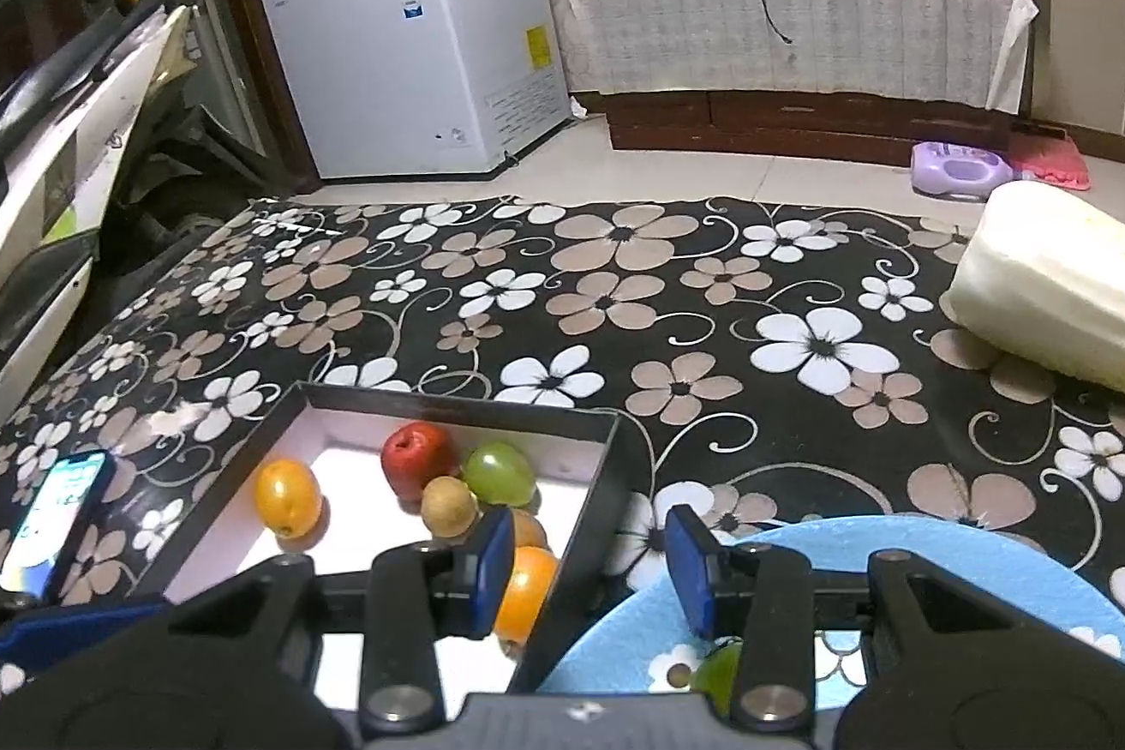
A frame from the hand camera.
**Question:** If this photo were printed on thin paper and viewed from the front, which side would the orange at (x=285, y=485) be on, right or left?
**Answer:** left

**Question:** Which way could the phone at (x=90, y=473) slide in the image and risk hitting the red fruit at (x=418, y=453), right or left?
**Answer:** right

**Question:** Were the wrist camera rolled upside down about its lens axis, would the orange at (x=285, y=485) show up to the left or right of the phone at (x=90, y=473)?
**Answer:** left

